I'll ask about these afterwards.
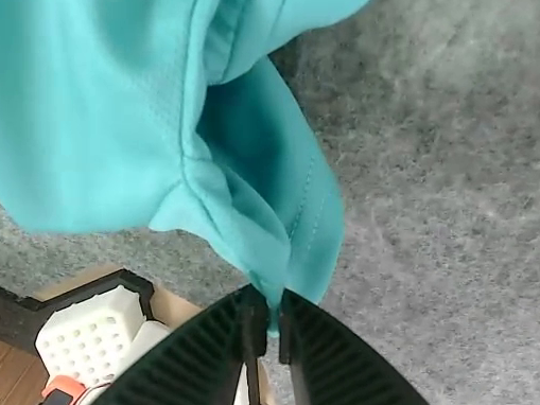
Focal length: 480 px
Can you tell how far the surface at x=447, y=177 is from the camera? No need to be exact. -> 16 centimeters
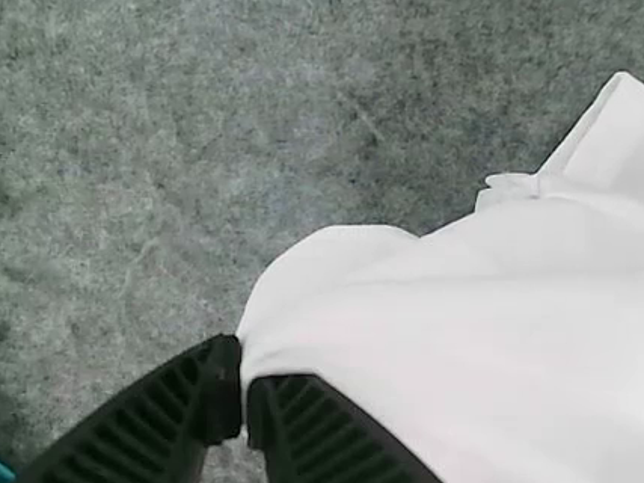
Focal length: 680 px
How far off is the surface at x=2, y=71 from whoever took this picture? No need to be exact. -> 23 centimeters
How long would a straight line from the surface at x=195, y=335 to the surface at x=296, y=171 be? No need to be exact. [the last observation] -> 7 centimeters
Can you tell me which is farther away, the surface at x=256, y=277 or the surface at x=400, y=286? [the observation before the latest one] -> the surface at x=400, y=286
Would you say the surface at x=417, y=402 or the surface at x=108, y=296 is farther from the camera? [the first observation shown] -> the surface at x=108, y=296
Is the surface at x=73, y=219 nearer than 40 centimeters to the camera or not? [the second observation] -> yes
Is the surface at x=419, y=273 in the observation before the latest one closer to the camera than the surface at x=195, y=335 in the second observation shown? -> yes
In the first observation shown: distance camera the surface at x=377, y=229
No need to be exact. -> 18 centimeters
